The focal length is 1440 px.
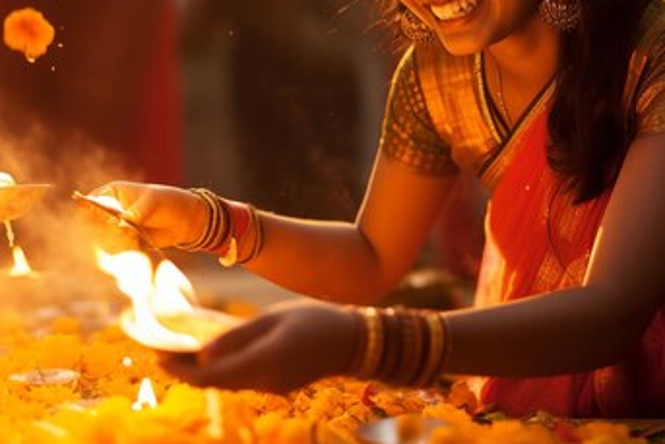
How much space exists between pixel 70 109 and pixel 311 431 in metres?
3.49

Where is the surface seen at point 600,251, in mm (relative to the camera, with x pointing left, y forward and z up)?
(-491, 2665, -53)

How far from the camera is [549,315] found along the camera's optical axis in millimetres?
2507

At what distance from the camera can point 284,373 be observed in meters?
2.13

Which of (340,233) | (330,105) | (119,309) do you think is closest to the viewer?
(340,233)

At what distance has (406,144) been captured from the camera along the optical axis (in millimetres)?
3569

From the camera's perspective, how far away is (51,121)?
547 cm

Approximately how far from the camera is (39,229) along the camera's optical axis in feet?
16.3

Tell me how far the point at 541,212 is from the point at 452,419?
744mm

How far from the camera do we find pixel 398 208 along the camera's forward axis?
3579 millimetres

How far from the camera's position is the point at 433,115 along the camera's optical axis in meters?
3.50

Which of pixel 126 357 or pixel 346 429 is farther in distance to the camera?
pixel 126 357

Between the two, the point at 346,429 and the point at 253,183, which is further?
the point at 253,183

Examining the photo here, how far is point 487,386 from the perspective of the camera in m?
3.32

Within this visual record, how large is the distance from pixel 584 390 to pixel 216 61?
8077 mm

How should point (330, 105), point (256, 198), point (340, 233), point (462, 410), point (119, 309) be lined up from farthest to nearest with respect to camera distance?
point (330, 105) → point (256, 198) → point (119, 309) → point (340, 233) → point (462, 410)

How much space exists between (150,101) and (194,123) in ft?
17.3

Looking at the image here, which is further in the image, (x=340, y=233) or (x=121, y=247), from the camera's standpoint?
(x=340, y=233)

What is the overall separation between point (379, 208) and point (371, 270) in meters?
0.16

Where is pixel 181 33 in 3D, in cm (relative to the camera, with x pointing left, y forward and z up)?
(79, 751, 98)

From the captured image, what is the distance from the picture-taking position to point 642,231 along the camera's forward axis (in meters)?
2.66

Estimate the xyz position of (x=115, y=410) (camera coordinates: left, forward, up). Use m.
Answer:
(0.36, 2.42, -0.31)

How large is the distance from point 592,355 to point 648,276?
19 cm
